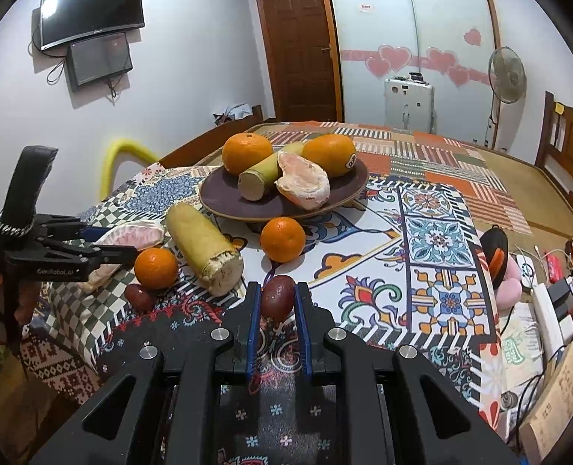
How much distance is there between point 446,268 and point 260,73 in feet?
9.778

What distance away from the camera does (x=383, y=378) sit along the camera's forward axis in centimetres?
6.2

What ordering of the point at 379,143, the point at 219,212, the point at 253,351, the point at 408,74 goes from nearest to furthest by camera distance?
the point at 253,351 → the point at 219,212 → the point at 379,143 → the point at 408,74

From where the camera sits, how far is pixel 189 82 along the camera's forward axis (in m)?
1.429

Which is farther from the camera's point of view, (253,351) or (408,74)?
(408,74)

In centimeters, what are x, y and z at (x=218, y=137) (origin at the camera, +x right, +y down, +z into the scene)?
(-32.4, -46.4, 103.1)

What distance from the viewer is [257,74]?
7.520 ft

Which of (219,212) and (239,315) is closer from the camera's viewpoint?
(239,315)

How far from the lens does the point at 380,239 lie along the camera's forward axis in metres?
0.193

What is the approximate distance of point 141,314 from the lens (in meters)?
0.149

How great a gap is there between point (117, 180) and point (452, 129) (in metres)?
2.564

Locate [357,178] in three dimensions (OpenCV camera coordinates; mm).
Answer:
(79, -60, 245)

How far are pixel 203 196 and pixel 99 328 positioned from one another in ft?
0.574

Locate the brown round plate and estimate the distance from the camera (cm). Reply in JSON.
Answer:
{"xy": [221, 199], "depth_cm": 25.3}

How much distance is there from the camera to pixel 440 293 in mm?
139

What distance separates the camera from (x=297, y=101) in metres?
2.484

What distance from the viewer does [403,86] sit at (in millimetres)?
1232

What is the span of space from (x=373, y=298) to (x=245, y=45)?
282.6cm
